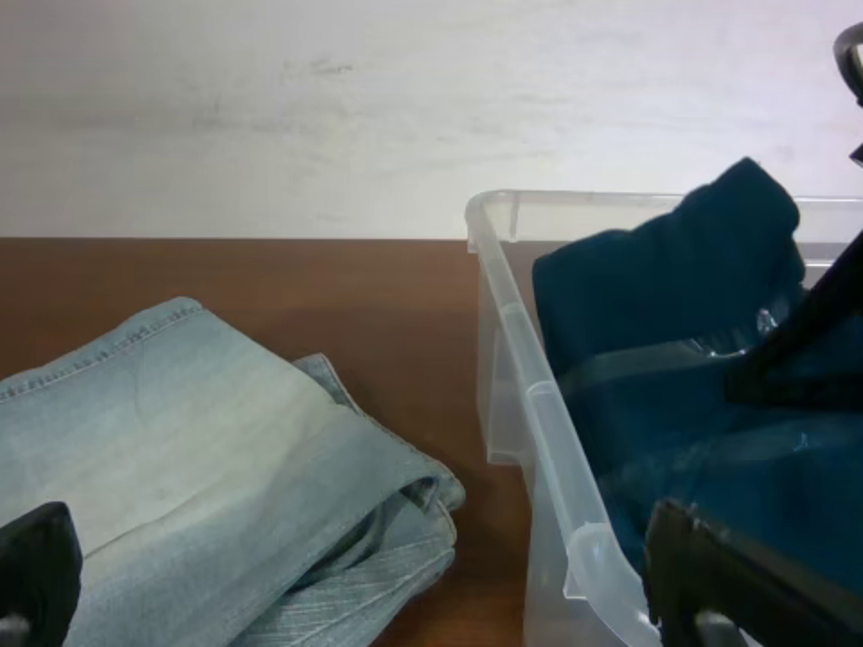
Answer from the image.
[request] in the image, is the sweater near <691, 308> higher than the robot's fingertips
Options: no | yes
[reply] yes
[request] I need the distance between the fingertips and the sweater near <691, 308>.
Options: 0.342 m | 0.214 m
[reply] 0.214 m
